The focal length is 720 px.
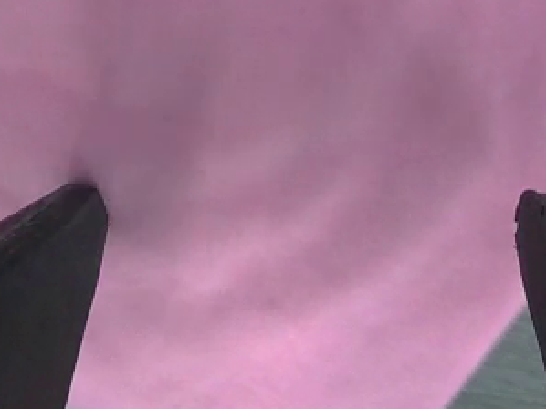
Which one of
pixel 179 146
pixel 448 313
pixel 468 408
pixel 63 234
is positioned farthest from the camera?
pixel 468 408

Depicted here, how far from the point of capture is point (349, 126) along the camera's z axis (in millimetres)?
150

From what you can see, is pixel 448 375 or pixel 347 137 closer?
pixel 347 137

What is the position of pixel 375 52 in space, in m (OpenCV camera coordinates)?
(0.021, -0.031, 0.144)

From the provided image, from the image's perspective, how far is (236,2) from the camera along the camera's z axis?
13.6 cm

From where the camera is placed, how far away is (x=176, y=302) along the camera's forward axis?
16.3 centimetres

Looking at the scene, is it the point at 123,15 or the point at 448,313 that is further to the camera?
the point at 448,313

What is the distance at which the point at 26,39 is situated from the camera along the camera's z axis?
0.452 feet

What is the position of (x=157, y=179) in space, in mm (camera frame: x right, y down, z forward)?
(-24, -5, 151)

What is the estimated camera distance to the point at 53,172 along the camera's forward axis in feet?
0.491

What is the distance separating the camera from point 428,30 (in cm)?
14.2

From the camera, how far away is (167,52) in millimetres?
141

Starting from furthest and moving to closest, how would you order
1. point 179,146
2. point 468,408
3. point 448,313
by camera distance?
point 468,408 → point 448,313 → point 179,146

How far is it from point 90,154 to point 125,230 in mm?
18

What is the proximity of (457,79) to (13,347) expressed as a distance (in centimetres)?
9.7

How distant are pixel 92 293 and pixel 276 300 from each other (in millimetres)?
40

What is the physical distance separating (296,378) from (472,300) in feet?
0.147

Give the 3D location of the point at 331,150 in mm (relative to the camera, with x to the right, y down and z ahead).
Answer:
(13, -12, 152)

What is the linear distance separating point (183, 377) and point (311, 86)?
74 millimetres

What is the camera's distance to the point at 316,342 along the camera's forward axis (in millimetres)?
169

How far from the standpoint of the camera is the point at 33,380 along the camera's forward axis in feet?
0.390

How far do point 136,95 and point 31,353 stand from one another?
0.053 meters

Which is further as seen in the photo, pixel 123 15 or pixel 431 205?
pixel 431 205
